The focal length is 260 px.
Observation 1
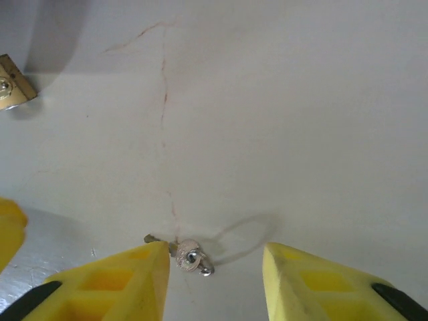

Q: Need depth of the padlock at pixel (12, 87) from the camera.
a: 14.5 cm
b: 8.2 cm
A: a
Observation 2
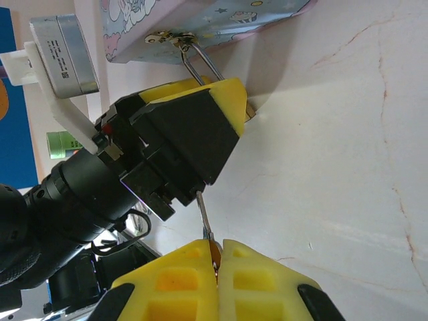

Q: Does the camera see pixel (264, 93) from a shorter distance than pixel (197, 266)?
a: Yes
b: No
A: b
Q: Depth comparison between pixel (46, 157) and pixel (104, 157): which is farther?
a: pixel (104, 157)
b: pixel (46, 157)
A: b
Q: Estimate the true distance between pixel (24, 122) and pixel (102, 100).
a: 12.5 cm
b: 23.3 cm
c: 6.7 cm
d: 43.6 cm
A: b
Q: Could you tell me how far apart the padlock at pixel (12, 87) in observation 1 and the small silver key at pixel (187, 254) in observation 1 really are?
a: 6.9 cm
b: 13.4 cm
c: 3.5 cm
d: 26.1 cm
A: b
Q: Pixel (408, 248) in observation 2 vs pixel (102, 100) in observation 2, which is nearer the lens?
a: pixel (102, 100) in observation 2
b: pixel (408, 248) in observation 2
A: b
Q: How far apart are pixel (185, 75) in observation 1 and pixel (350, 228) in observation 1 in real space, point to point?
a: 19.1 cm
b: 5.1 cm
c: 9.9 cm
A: c
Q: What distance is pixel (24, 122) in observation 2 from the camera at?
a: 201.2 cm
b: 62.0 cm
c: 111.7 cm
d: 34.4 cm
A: b
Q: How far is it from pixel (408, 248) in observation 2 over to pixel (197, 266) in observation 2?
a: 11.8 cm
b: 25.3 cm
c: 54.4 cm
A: a
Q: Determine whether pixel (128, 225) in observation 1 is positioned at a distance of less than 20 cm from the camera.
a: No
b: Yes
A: b
